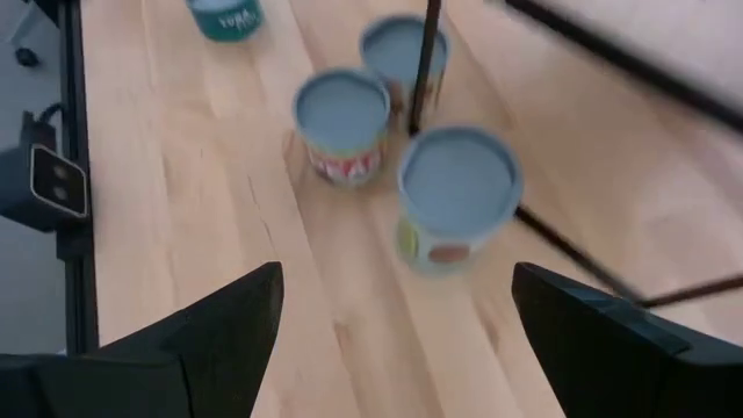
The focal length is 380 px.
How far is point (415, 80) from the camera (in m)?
0.250
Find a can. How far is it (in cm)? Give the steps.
Location: (460, 179)
Edge pixels: (400, 198), (517, 201)
Size in pixels = sqrt((517 - 400)^2 + (201 - 198)^2) = 117 px
Real size: about 5.9 cm
Distance = focal length * real size / size in pixels = 380 * 5.9 / 117 = 19.2 cm
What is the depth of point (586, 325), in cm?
7.8
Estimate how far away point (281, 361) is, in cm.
23.6
